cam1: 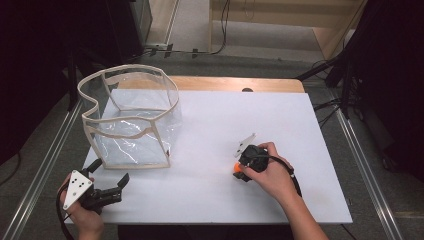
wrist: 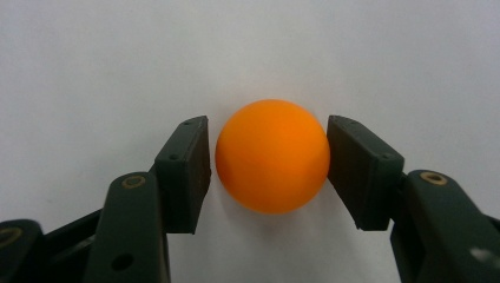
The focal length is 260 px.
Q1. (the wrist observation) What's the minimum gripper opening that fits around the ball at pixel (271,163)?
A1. 37 mm

